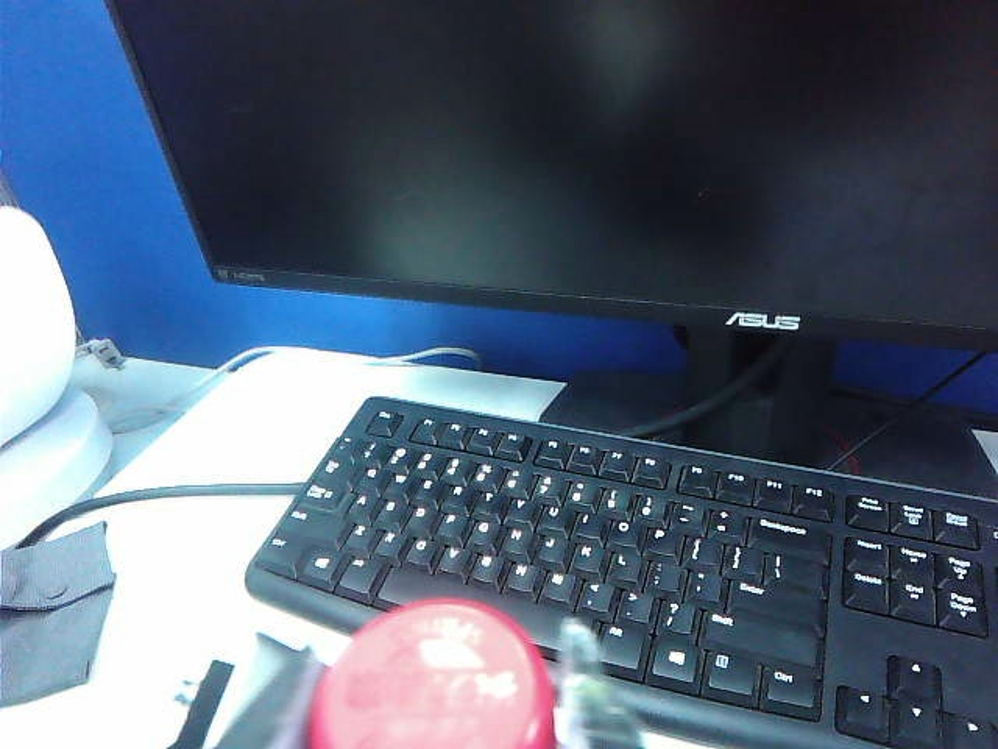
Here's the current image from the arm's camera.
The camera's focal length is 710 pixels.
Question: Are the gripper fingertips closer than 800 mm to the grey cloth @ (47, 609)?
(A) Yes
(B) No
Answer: A

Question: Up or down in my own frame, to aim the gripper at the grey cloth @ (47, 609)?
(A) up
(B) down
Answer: B

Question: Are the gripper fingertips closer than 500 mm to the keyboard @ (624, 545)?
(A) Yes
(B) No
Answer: A

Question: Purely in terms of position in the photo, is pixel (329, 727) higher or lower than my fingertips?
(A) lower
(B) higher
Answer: A

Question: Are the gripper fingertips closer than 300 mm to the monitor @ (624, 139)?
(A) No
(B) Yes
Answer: B

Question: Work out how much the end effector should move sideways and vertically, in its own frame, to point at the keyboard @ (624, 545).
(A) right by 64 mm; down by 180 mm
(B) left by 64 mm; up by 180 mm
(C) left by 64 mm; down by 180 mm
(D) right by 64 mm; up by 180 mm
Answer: A

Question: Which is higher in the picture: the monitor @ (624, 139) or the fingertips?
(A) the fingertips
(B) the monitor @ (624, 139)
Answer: B

